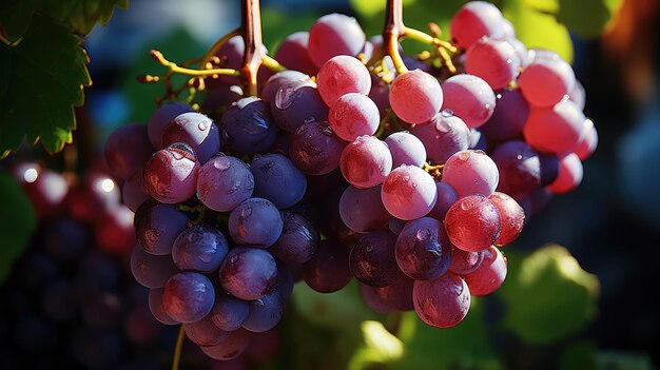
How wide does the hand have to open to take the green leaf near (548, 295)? roughly 5.1 cm
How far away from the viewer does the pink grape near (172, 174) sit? roughly 38.5 cm
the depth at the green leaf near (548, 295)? roughly 64.4 cm
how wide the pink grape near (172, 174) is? roughly 1.9 cm
